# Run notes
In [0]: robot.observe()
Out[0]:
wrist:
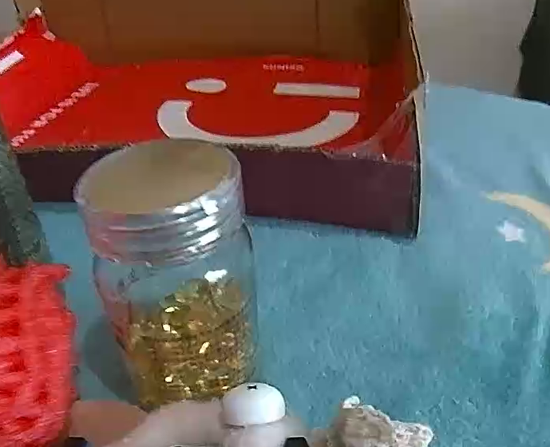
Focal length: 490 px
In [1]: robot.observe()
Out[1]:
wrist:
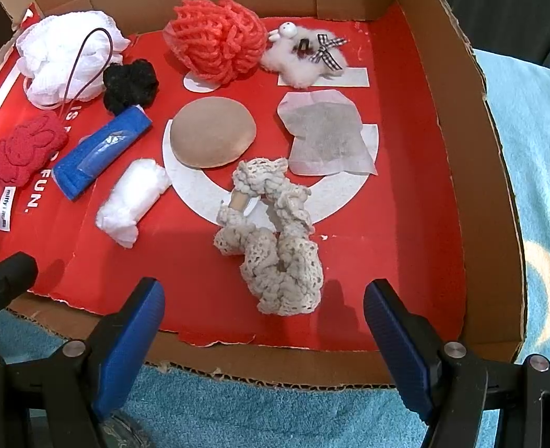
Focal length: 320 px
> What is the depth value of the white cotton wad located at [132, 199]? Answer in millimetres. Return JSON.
{"value_mm": 160}
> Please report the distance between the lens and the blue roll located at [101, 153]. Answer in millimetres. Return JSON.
{"value_mm": 181}
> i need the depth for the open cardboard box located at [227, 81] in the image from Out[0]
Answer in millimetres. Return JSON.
{"value_mm": 394}
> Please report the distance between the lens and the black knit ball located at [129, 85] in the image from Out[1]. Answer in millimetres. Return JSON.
{"value_mm": 192}
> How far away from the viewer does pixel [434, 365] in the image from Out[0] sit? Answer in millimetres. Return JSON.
{"value_mm": 161}
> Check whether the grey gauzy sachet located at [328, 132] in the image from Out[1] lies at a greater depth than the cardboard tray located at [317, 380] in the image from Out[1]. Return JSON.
{"value": true}
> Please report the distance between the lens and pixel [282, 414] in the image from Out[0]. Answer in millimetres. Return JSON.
{"value_mm": 109}
